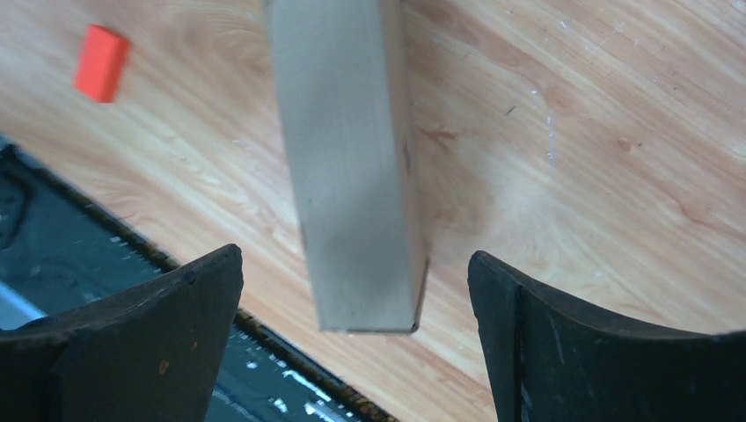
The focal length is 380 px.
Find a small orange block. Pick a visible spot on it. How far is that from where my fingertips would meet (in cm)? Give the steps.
Where the fingertips would meet: at (354, 254), depth ~ 14.9 cm
Small orange block: at (107, 47), depth ~ 27.1 cm
Ahead = object depth - fingertip depth = 27.1 - 14.9 = 12.2 cm
Right of the fingertips ~ -18.4 cm
Down from the fingertips ~ -13.5 cm
Total distance = sqrt(ahead**2 + right**2 + down**2) = sqrt(12.2**2 + (-18.4)**2 + (-13.5)**2) = 25.9 cm
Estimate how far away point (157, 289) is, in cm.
9.7
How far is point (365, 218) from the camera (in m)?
0.174
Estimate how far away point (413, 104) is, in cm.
24.8
